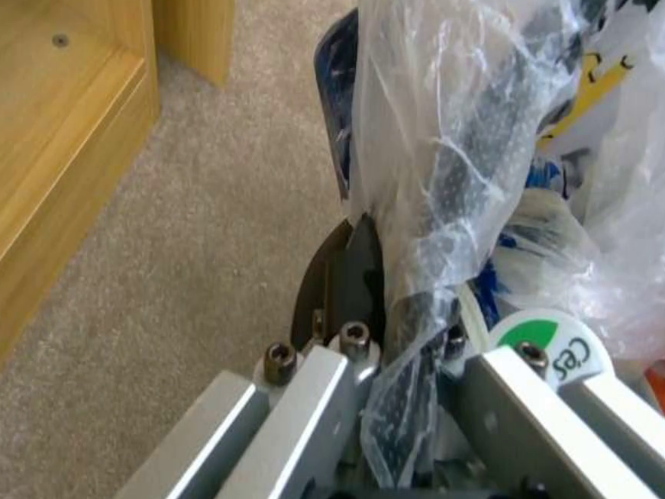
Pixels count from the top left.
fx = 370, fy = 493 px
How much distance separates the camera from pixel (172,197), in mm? 444 millimeters.
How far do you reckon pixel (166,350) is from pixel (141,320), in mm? Somewhere around 35 millimeters.
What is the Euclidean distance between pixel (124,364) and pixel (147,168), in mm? 176 millimeters or so.
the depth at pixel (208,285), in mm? The camera is 423 millimeters from pixel (208,285).
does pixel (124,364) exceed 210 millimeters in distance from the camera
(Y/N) Y.
